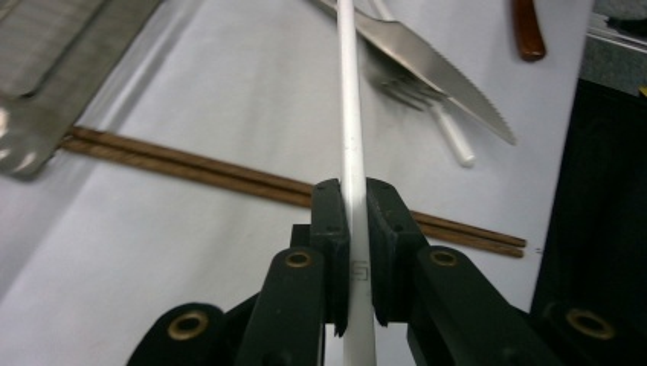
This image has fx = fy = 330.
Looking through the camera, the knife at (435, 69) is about 181 millimeters away.
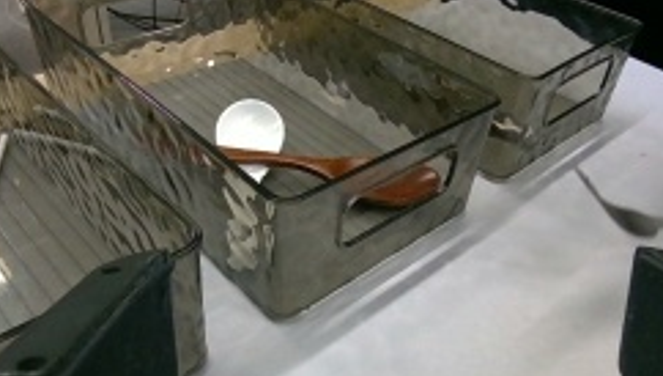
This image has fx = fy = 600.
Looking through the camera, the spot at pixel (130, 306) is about 79 millimeters away.
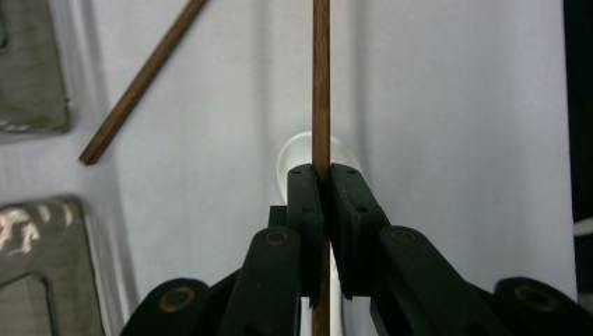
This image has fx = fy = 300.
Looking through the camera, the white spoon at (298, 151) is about 163 millimeters away.
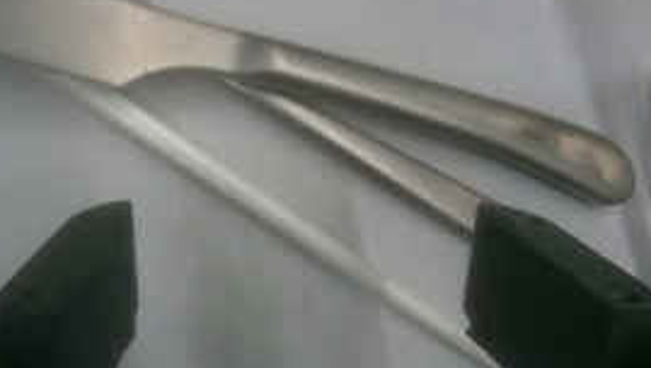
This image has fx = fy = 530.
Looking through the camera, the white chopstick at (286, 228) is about 133 millimeters away.
